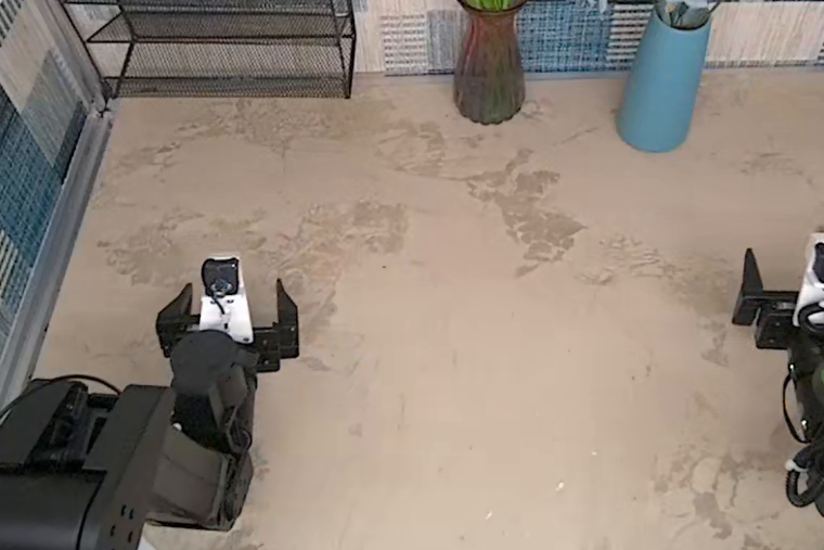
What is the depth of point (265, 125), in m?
1.190
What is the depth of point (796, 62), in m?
1.289
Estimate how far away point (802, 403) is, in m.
0.759
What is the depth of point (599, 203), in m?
1.098
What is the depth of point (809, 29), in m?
1.241
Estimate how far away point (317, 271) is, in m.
1.034
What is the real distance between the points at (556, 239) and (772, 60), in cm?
50.1
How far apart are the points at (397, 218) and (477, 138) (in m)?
0.175
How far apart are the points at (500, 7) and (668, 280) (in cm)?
39.8
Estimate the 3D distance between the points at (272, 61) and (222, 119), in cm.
12.4
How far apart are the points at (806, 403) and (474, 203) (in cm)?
48.3
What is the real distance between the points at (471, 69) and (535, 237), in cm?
24.1
